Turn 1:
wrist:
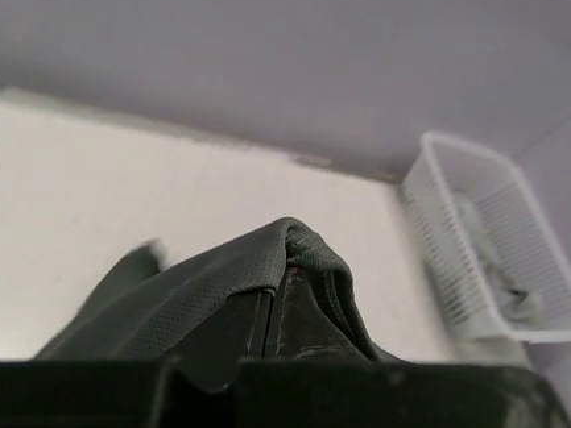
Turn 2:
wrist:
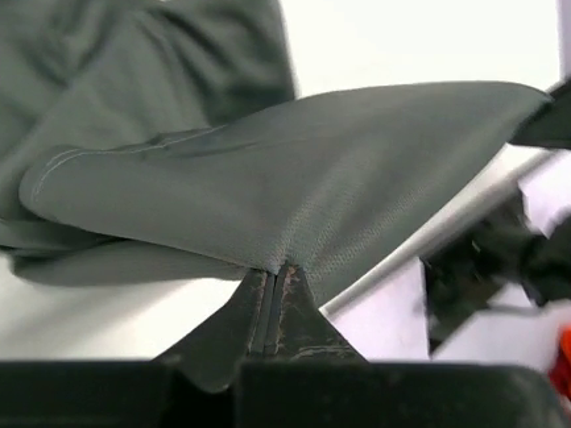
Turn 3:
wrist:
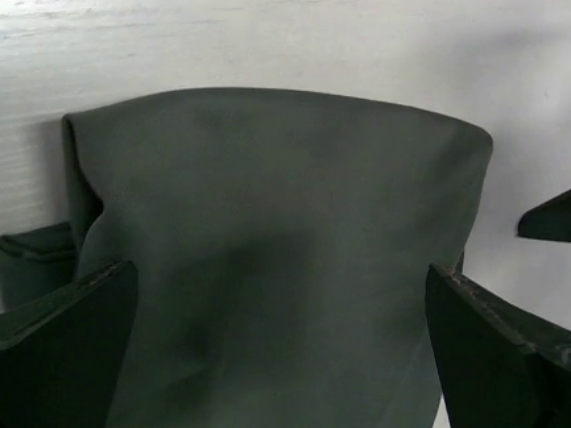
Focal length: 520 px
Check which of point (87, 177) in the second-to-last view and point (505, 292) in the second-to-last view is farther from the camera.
point (505, 292) in the second-to-last view
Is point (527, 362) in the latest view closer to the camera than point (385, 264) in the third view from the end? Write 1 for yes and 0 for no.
1
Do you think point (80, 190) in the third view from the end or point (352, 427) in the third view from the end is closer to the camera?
point (352, 427) in the third view from the end
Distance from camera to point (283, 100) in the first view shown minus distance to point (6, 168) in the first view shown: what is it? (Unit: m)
~0.179 metres
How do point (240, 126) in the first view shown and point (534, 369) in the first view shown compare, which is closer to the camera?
point (240, 126) in the first view shown
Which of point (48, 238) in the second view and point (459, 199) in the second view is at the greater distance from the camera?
point (459, 199) in the second view
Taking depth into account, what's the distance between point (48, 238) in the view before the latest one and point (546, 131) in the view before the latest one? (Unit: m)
~0.266 metres
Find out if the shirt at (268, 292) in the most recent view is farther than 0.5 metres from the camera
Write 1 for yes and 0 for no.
0
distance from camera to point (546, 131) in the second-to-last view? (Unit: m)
~0.261 metres
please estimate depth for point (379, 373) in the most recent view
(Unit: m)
~0.292 metres
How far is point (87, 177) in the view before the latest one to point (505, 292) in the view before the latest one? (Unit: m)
~0.547 metres
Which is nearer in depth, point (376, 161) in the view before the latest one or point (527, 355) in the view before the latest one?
point (376, 161) in the view before the latest one
